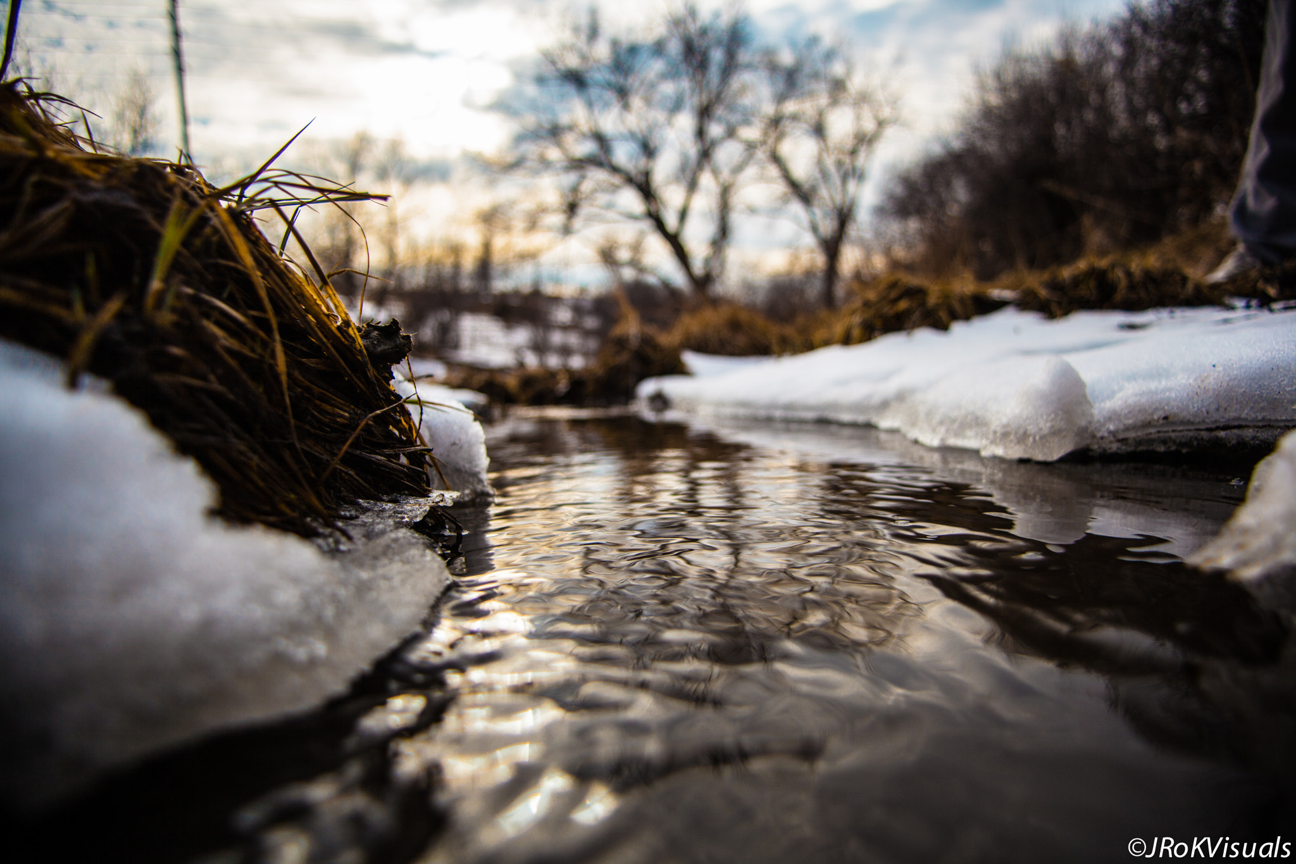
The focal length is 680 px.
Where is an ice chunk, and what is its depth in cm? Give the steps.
Pixel: (1001, 409)
Edge pixels: (879, 414), (1091, 407)
Size in the image = sqrt((1091 - 879)^2 + (414 - 407)^2) = 212 px
True size: about 30.0 cm
Depth = focal length * true size / size in the image = 680 * 30.0 / 212 = 96.2 cm
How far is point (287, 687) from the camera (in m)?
0.378
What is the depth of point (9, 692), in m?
0.323
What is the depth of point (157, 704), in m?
0.344
